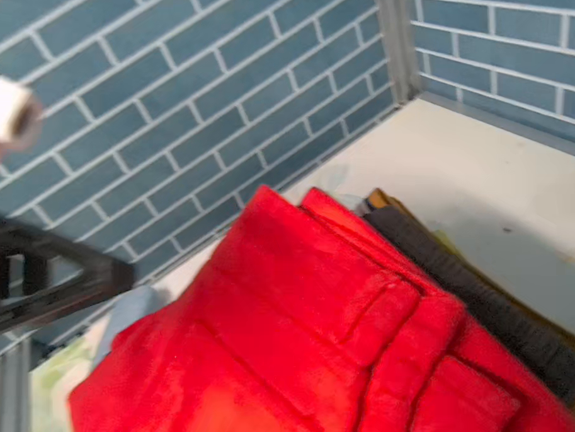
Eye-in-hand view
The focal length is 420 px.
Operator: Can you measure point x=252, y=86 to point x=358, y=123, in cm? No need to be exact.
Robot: 21
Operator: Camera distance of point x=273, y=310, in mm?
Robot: 285
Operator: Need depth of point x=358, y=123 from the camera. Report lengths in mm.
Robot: 746
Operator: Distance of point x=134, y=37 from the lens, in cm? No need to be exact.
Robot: 51
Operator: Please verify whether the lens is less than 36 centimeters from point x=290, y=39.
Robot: nope
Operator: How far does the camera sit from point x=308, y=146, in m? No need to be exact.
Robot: 0.72
